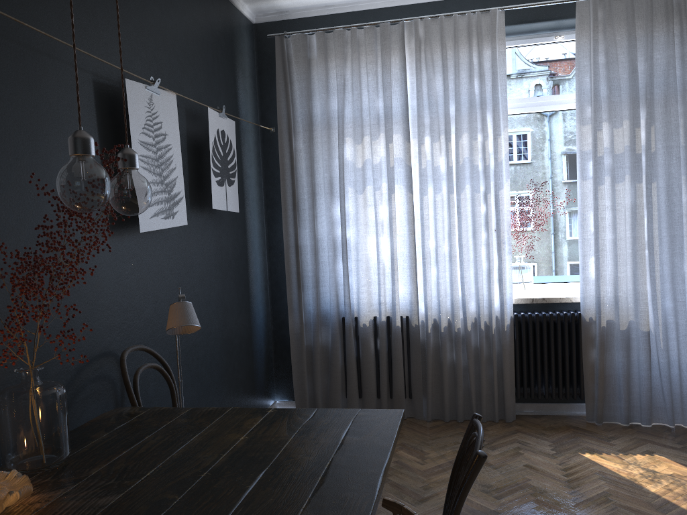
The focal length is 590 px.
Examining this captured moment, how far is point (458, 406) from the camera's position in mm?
4120

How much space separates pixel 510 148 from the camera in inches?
171

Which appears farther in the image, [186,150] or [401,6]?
[401,6]

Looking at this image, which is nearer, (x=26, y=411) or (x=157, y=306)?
(x=26, y=411)

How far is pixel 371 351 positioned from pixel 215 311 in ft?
4.03

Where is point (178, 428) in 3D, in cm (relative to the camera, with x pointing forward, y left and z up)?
(201, 56, -54)

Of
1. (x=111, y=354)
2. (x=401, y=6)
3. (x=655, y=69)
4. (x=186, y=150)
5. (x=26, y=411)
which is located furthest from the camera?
(x=401, y=6)

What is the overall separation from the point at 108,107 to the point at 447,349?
105 inches

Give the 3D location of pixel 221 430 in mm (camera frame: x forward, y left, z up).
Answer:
(1966, 405, -539)

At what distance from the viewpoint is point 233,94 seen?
13.1ft

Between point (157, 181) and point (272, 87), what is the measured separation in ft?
6.44

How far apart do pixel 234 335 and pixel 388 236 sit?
1.27 meters

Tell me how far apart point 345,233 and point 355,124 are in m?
0.77

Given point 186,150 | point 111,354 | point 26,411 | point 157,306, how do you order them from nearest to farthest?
point 26,411 → point 111,354 → point 157,306 → point 186,150

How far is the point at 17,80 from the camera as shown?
80.3 inches

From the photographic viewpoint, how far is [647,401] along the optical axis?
152 inches

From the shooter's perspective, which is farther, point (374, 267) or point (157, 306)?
point (374, 267)

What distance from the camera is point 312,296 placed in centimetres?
431

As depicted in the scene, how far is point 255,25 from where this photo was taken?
4.45m

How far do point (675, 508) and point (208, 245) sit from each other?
2.76 meters

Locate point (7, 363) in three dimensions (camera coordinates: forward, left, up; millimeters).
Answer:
(1946, 1101, -317)

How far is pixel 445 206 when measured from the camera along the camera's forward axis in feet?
13.4

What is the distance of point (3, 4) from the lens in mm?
1986
